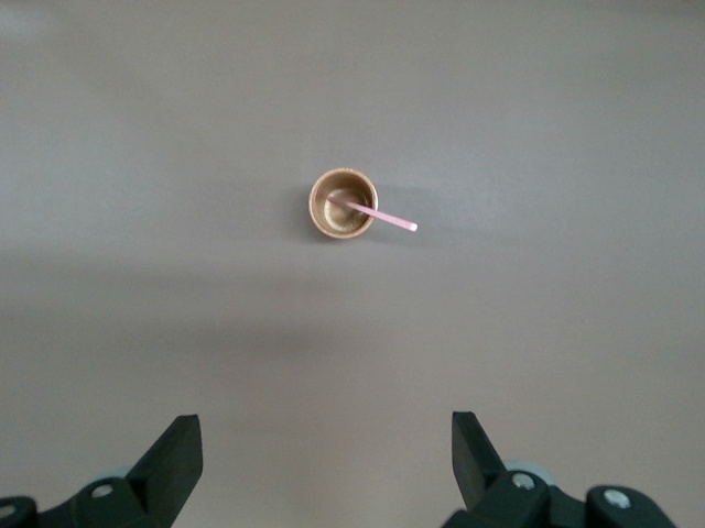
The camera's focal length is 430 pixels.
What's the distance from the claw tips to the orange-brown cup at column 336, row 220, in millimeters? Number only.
432
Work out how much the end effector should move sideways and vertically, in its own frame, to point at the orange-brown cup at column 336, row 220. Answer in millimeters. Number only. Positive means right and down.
[-11, -72]
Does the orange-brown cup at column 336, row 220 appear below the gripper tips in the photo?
no
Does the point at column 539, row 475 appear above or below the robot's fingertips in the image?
below
